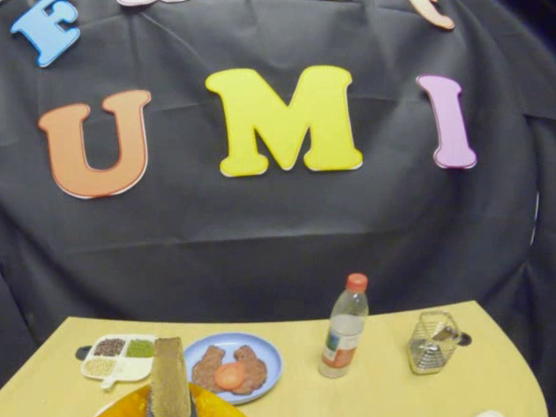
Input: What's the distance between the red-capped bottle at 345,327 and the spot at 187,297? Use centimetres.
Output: approx. 49 cm
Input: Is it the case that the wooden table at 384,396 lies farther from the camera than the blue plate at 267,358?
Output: no
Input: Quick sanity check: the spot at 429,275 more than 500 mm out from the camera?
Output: yes
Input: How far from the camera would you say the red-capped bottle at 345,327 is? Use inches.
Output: approx. 18 in
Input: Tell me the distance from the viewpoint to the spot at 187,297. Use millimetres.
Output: approx. 774 mm
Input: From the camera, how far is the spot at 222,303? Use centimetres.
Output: approx. 79 cm
